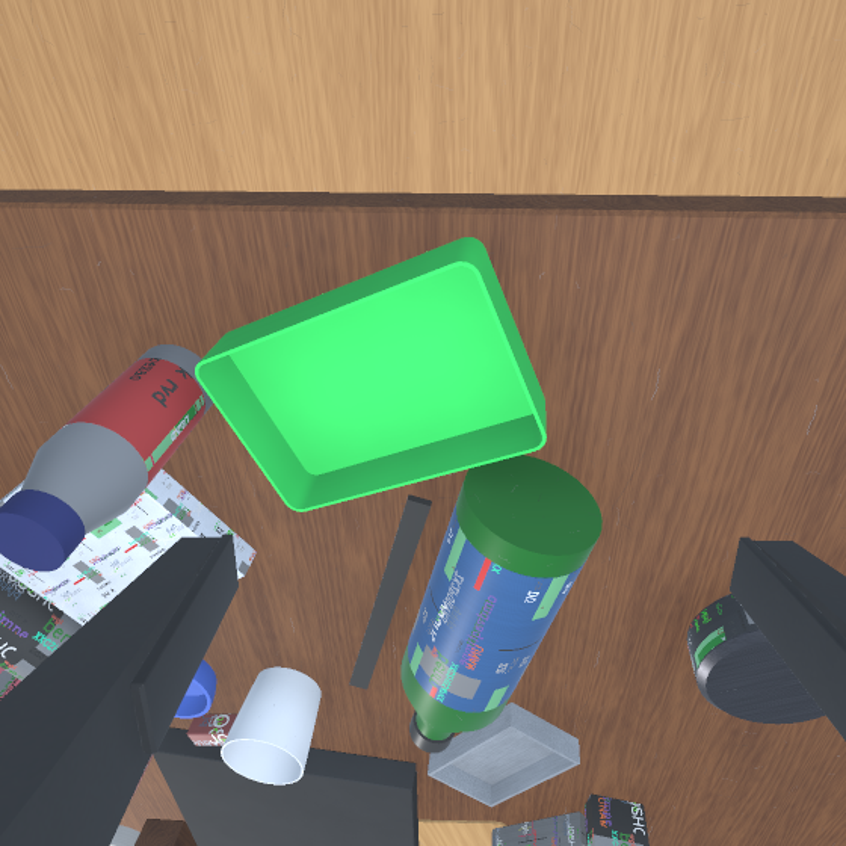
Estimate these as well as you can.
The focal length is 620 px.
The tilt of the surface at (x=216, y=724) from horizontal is 90°.
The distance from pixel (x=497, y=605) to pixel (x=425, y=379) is 112 mm.
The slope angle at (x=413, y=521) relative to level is 0°.
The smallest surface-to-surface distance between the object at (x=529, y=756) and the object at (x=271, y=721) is 101 mm.
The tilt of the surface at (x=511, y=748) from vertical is 90°.
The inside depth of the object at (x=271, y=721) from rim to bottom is 55 mm.
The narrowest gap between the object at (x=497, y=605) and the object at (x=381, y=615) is 18 mm.
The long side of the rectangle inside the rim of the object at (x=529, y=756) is 98 mm.
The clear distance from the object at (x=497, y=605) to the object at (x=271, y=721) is 78 mm.
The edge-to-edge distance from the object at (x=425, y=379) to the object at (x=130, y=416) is 14 mm.
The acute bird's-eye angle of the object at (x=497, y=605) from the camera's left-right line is 77°.
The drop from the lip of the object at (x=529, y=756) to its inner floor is 15 mm.
